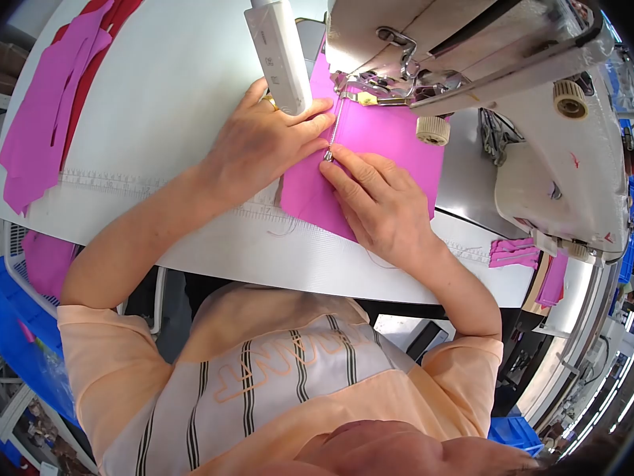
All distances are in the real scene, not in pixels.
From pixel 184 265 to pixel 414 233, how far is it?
223 mm

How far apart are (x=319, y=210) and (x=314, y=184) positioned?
2.6cm

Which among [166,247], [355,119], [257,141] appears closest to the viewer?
[257,141]

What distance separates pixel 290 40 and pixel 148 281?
0.897 metres

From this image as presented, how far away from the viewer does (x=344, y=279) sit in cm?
26.0

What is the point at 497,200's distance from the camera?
0.289 meters

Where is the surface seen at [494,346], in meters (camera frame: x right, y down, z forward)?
(0.234, 0.139, 0.232)

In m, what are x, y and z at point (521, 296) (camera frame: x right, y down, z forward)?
(0.425, 0.117, 0.360)

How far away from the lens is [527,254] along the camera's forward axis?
1.082 ft

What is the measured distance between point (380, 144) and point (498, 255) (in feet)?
0.881

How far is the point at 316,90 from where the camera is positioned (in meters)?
0.211

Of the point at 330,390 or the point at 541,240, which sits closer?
the point at 330,390

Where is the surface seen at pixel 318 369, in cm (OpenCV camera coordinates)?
(0.2, 12.8, 21.3)

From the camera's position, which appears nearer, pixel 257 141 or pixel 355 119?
pixel 257 141

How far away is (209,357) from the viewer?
21.6cm

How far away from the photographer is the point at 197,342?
22.7cm

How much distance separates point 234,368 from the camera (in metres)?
0.186

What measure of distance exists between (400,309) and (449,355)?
0.323 metres

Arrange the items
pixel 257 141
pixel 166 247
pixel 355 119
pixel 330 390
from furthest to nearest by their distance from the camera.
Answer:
pixel 355 119 > pixel 330 390 > pixel 166 247 > pixel 257 141

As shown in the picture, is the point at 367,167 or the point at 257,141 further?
the point at 367,167

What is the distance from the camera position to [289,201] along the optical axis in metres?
0.224

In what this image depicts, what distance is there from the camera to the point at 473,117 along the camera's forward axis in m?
0.260

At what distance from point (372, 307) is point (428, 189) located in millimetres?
387
